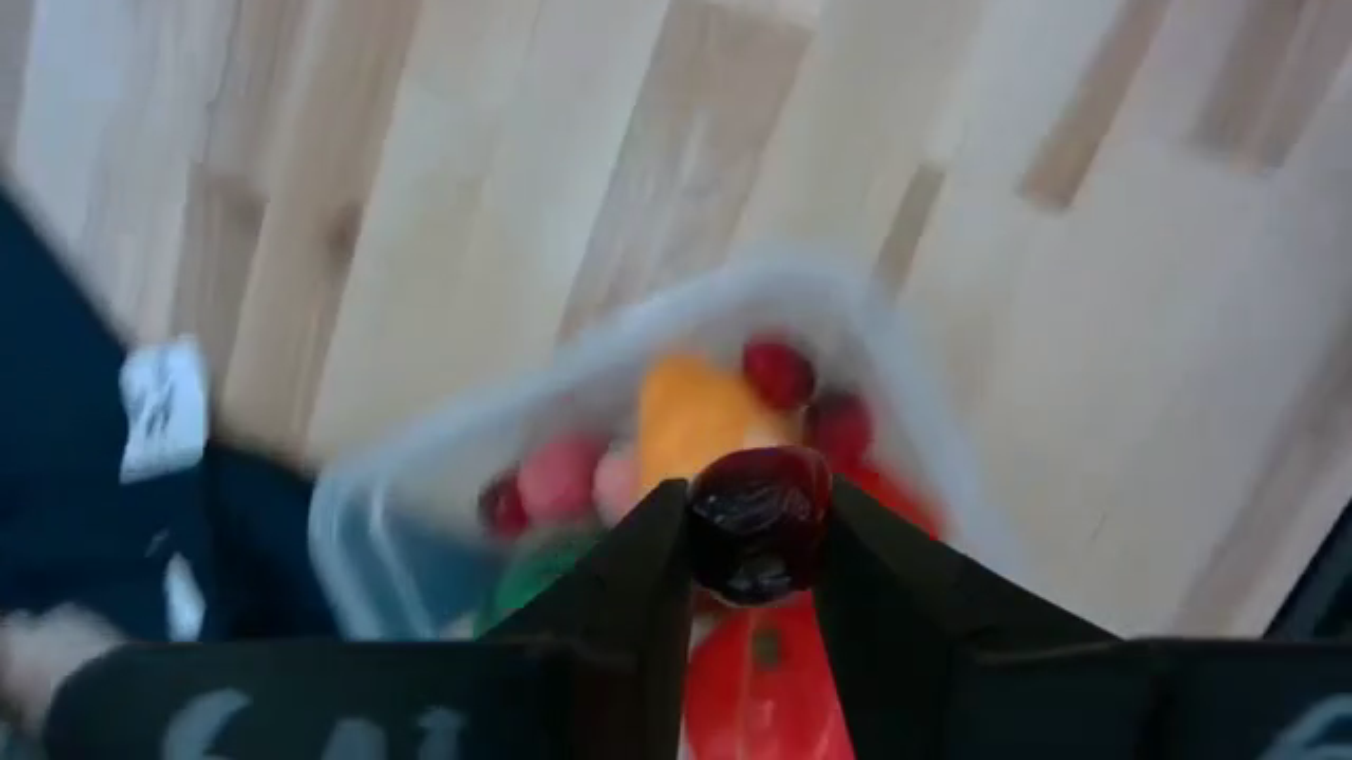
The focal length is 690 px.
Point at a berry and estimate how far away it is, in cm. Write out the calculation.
Pixel: (776, 368)
Opposite edges: (748, 343), (806, 401)
Size in the image = √((806 − 748)² + (401 − 343)²) = 82 px
True size ≈ 2.5 cm
Distance from the camera = focal length × true size ÷ size in the image = 690 × 2.5 ÷ 82 = 21.0 cm
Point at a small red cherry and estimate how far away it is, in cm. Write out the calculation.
Pixel: (503, 518)
Opposite edges: (492, 482), (511, 538)
Size in the image = √((511 − 492)² + (538 − 482)²) = 59 px
True size ≈ 2.1 cm
Distance from the camera = focal length × true size ÷ size in the image = 690 × 2.1 ÷ 59 = 24.6 cm
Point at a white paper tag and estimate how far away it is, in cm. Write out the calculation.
Pixel: (165, 368)
Opposite edges: (164, 345), (164, 471)
Size in the image = 471 − 345 = 126 px
True size ≈ 5.3 cm
Distance from the camera = focal length × true size ÷ size in the image = 690 × 5.3 ÷ 126 = 29.0 cm
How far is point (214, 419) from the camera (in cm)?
28.6
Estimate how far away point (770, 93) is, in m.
0.213
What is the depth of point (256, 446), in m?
0.283
